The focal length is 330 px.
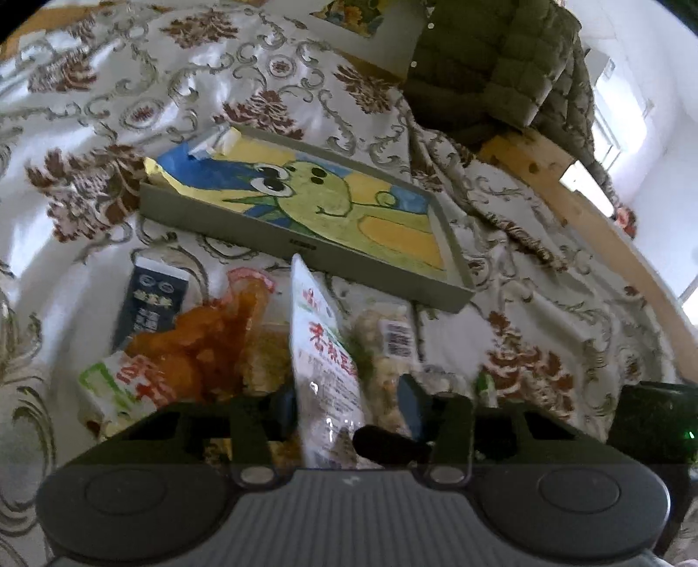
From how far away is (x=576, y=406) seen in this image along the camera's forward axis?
32.9 cm

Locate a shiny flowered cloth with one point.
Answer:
(184, 87)

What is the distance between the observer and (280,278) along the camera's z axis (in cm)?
27.2

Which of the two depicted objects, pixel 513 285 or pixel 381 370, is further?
pixel 513 285

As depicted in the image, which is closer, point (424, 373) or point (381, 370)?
point (381, 370)

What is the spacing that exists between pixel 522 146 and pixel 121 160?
0.781 m

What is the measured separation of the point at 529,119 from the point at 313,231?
2.028 ft

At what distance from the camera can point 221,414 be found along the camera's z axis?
8.4cm

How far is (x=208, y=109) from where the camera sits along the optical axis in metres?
0.401

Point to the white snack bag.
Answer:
(322, 348)

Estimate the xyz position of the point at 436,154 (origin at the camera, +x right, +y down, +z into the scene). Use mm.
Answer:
(182, -324, 639)

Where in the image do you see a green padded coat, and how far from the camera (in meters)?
(492,57), 0.590 meters

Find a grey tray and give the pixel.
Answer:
[304, 249]

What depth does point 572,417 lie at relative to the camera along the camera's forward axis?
31.5cm

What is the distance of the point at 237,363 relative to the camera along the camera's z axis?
17.8 cm

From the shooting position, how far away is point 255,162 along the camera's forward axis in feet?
1.346

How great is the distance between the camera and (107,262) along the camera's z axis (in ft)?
0.599

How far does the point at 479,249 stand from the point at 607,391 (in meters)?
0.282

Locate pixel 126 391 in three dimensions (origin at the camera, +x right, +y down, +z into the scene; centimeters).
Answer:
(-11.7, 4.6, 13.2)

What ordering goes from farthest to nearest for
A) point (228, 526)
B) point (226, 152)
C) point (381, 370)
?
point (226, 152) → point (381, 370) → point (228, 526)

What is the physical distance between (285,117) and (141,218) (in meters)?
0.356
